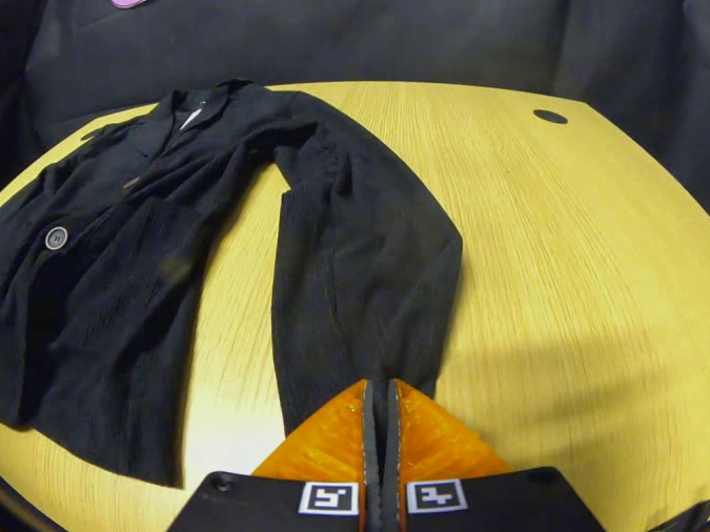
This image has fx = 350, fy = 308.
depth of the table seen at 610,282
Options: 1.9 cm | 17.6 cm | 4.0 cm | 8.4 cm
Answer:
17.6 cm
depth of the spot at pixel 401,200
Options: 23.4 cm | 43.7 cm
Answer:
23.4 cm
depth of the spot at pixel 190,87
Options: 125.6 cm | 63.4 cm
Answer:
63.4 cm
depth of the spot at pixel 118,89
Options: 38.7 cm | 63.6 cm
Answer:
63.6 cm
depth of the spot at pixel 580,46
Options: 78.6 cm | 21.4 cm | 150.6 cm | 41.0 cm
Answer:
41.0 cm
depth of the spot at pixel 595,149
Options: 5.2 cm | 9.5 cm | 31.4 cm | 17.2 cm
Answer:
31.4 cm
